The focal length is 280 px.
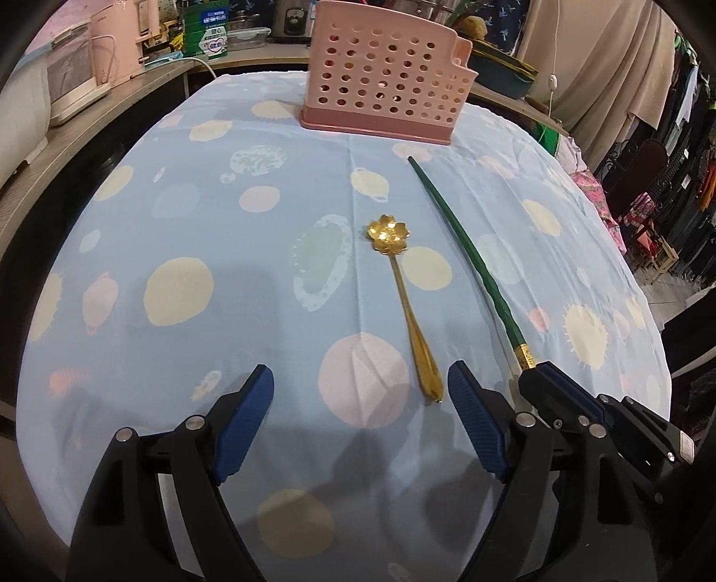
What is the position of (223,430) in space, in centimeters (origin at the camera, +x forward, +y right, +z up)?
(7.0, -4.2, -4.3)

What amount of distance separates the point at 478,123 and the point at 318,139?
318 millimetres

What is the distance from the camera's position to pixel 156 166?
0.621 ft

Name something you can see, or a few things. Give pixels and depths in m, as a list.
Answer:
- flower-shaped bowl (388, 235): 0.174 m

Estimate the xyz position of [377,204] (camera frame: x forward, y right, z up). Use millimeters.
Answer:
(200, 14, 64)

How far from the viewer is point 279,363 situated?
12.7cm

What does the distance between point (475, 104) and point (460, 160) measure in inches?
22.28

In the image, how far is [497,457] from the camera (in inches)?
2.47

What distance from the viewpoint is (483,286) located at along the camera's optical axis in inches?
6.88

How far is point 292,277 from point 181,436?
10.7 cm

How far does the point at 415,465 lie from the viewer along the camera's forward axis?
0.110 meters

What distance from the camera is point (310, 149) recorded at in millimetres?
227

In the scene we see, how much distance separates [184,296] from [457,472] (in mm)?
173

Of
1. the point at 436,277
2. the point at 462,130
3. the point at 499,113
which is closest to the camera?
the point at 436,277

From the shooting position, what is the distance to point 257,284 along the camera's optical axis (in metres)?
0.147

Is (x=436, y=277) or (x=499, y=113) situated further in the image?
(x=499, y=113)

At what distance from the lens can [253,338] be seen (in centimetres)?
13.0

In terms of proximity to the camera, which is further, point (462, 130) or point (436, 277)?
point (462, 130)
